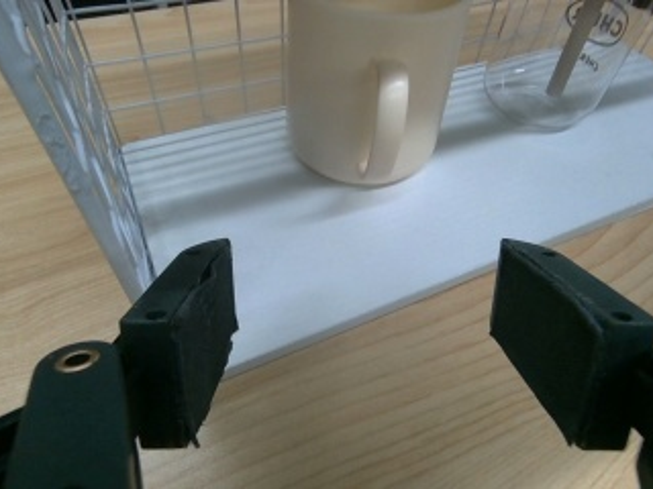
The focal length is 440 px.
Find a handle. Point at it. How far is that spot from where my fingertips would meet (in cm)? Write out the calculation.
Where the fingertips would meet: pixel (358, 274), depth ≈ 11.4 cm
Handle: pixel (390, 119), depth ≈ 16.9 cm
Forward = object depth - fingertip depth = 16.9 - 11.4 = 5.5 cm
Right of the fingertips ≈ 1.7 cm
Down from the fingertips ≈ -5.6 cm
Distance = √(forward² + right² + down²) = √(5.5² + 1.7² + (-5.6)²) = 8.0 cm
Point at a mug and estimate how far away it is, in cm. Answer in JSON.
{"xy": [372, 47], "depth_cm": 17.7}
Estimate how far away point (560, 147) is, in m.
0.268
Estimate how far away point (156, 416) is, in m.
0.067
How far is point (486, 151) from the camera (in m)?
0.262
